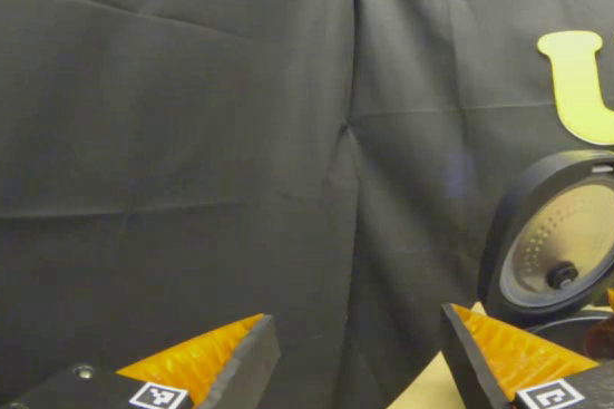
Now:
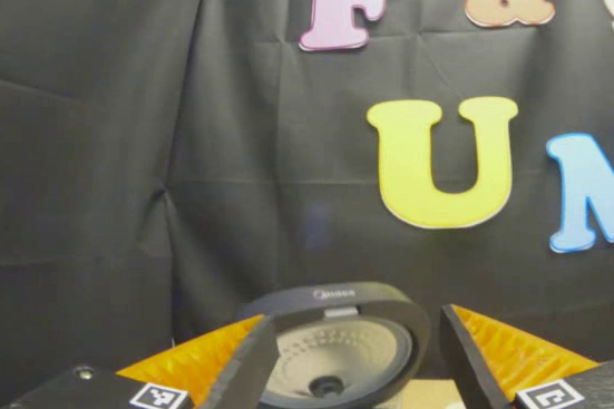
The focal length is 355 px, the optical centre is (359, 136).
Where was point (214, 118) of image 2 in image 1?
[393, 56]
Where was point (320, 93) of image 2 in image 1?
[490, 28]
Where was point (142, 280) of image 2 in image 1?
[328, 212]
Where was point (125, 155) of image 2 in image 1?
[312, 91]
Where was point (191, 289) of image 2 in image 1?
[373, 219]
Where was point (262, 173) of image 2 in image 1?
[447, 102]
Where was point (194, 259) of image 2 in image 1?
[379, 190]
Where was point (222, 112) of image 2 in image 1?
[400, 50]
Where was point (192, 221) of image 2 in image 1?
[377, 153]
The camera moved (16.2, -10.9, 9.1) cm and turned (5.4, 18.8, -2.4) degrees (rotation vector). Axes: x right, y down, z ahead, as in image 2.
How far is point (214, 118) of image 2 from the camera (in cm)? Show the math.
Match in image 1: (393, 56)
Lens distortion: too large to triangulate
Estimated depth ≈ 87.7 cm
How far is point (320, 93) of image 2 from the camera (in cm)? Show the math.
Match in image 1: (490, 28)
Lens distortion: too large to triangulate
Estimated depth ≈ 87.5 cm
